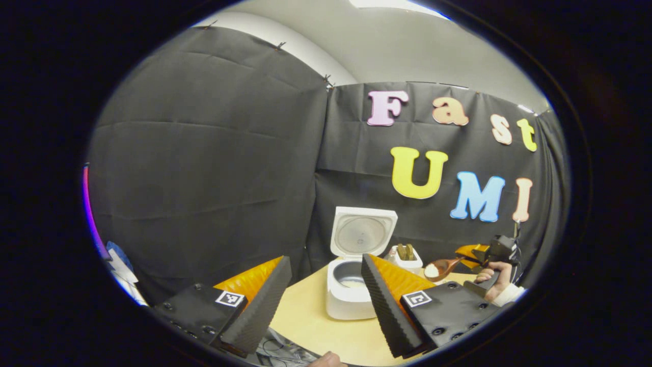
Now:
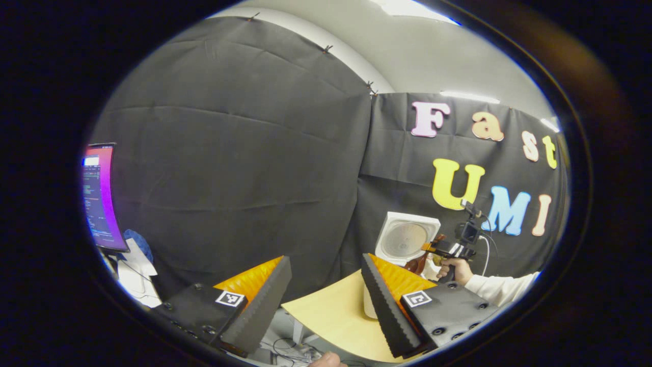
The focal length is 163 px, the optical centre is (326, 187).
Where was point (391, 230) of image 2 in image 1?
[343, 226]
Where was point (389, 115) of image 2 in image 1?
[345, 107]
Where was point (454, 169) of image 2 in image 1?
[413, 157]
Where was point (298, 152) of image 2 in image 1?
[245, 152]
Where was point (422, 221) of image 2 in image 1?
[375, 215]
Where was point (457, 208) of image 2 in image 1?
[420, 197]
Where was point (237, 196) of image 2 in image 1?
[189, 202]
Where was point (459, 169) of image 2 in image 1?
[419, 156]
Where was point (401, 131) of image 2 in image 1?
[357, 122]
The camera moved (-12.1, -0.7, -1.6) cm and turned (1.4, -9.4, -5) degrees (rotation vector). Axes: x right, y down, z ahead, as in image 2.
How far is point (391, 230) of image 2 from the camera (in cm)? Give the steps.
Same point in image 1: (343, 226)
Lens distortion: too large to triangulate
Depth ≈ 63.8 cm
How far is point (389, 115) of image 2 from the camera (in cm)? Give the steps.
Same point in image 1: (345, 107)
Lens distortion: too large to triangulate
Depth ≈ 118.5 cm
